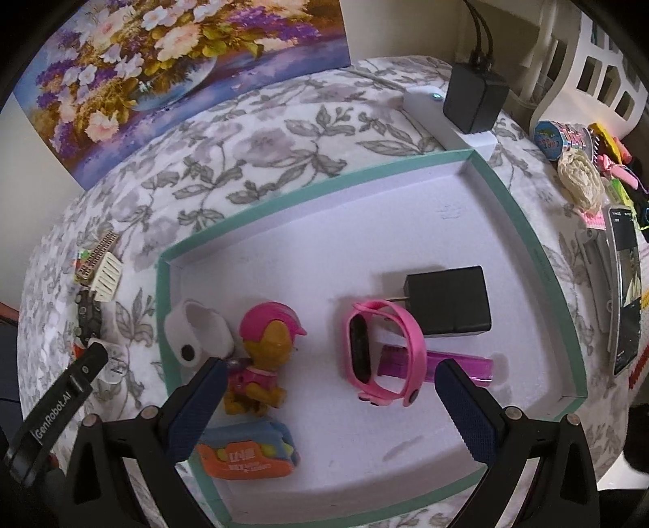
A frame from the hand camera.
Query: How long would a straight line from pixel (456, 446) to pixel (289, 441) be in centimetres? Just the number.
Result: 11.5
Query: What's the depth to the purple ruler @ (476, 366) in centimetres? Just the number.
Result: 13.5
Query: Depth to the black charger @ (473, 100), please. [centimetres] Just the number.
Result: 13.9
Query: Which of pixel (256, 110) and the teal-rimmed white tray @ (527, 228) is at the greater distance from the camera?
Result: pixel (256, 110)
Query: please estimate depth for the orange-blue toy @ (248, 457)
[centimetres] Just the number.
Result: 12.6
Query: Depth of the black adapter @ (450, 301) from the viewer in centimetres? Just the number.
Result: 13.5
Query: I need to know: is pixel (160, 269) nearer the camera than pixel (289, 441) is? Return a boolean.
Result: false
